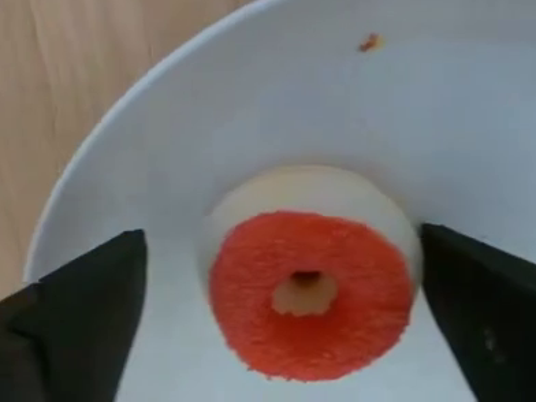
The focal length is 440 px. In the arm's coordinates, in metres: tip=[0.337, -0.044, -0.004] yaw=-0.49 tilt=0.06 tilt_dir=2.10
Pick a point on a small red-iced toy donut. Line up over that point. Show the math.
Small red-iced toy donut: pixel (311, 293)
Going straight down, the gripper lands at: (279, 237)
Error right in the picture ≈ 0.006 m
Error up in the picture ≈ -0.005 m
Picture right, in the arm's axes = (cos(yaw), sin(yaw)) = (cos(-0.49), sin(-0.49)) = (0.882, -0.471)
Picture up, in the arm's axes = (-sin(yaw), cos(yaw)) = (0.471, 0.882)
Move = error right × picture right + error up × picture up = 0.006 × (0.882, -0.471) + (-0.005) × (0.471, 0.882) = (0.003, -0.007) m
Goal = tip + move = (0.337, -0.044) + (0.003, -0.007) = (0.340, -0.051) m
Length of the move = √(0.003² + (-0.007)²) = 0.008 m
Lined up before moving (within 0.02 m)? 0.008 < 0.02, so yes
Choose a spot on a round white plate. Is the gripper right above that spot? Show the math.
Round white plate: pixel (509, 74)
Going straight down, the gripper lands at: (279, 237)
Error right in the picture ≈ 0.047 m
Error up in the picture ≈ 0.040 m
Picture right, in the arm's axes = (cos(yaw), sin(yaw)) = (cos(-0.49), sin(-0.49)) = (0.882, -0.471)
Picture up, in the arm's axes = (-sin(yaw), cos(yaw)) = (0.471, 0.882)
Move = error right × picture right + error up × picture up = 0.047 × (0.882, -0.471) + 0.040 × (0.471, 0.882) = (0.060, 0.013) m
Goal = tip + move = (0.337, -0.044) + (0.060, 0.013) = (0.397, -0.031) m
Length of the move = √(0.060² + 0.013²) = 0.061 m
Lined up (within 0.02 m)? 0.061 ≥ 0.02, so no
